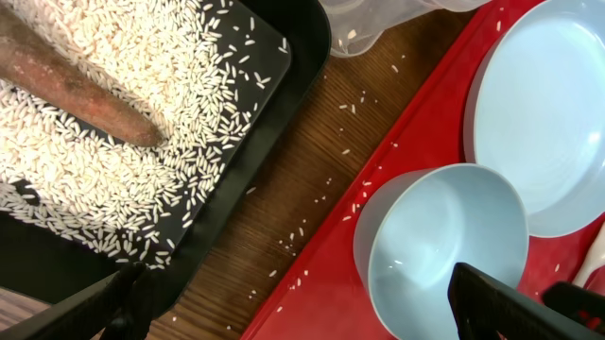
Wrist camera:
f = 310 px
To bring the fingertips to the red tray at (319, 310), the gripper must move 0.5in right, 4.5in down and 3.3in forward.
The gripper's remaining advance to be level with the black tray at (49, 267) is 1.8in.
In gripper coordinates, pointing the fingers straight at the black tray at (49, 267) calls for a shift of 5.0in left and 1.5in down.
